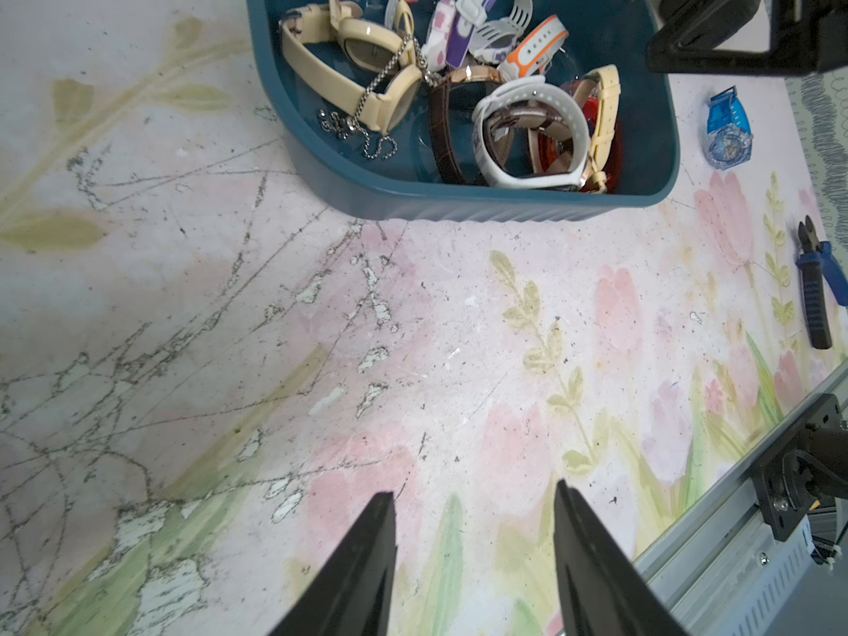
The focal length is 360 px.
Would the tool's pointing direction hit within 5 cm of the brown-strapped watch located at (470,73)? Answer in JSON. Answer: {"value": false}
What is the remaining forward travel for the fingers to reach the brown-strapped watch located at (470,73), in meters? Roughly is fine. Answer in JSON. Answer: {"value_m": 0.18}
